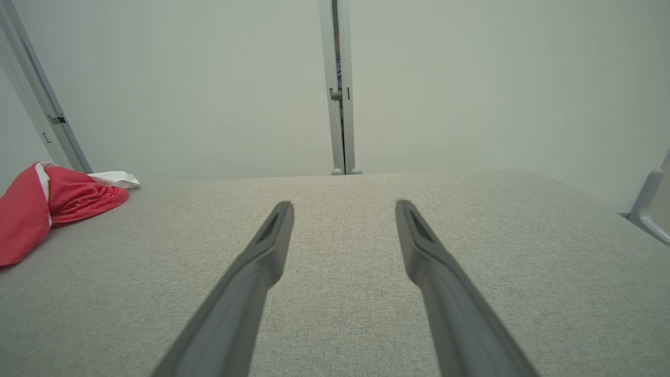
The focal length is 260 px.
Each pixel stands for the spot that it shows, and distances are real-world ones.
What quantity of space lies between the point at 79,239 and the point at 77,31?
0.806 meters

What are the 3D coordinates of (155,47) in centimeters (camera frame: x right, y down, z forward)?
(-55.3, -43.0, 77.3)

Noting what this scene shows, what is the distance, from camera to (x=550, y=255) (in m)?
0.291

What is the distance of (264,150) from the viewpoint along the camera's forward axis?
89.7 centimetres

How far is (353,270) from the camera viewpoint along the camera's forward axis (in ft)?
0.943

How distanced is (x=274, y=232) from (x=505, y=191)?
0.455 metres

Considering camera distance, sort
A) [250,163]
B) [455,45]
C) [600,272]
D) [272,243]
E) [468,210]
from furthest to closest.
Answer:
[250,163], [455,45], [468,210], [600,272], [272,243]

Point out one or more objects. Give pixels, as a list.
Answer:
- jersey (31, 215)

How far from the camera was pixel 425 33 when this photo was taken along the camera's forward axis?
692 mm

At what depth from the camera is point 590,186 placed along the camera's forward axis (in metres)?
0.818

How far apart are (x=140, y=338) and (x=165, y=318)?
2.5cm

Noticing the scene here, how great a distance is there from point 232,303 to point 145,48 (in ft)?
3.334

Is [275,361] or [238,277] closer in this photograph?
[238,277]

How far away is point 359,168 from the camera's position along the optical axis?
89.6 centimetres

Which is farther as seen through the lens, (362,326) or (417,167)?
(417,167)

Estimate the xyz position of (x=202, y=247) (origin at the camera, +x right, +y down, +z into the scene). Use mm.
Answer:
(-176, 80, 341)

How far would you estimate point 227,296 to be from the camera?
6.6 cm

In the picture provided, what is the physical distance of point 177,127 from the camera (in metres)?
0.886
